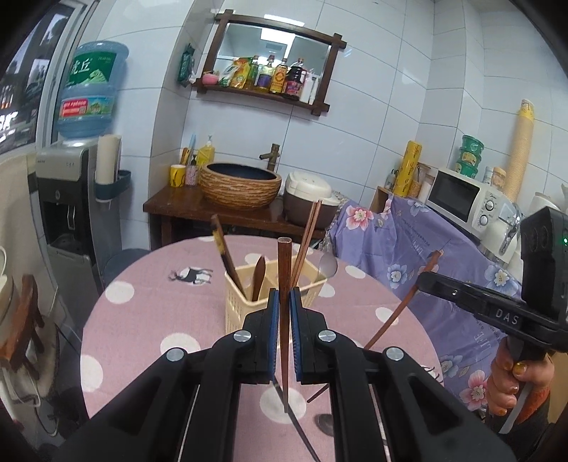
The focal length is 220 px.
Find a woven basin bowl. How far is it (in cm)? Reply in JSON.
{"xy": [237, 186], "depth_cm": 82.3}
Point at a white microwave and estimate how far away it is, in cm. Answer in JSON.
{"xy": [468, 203], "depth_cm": 75.2}
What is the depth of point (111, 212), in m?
0.727
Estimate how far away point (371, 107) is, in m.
1.114
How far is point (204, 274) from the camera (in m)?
0.494
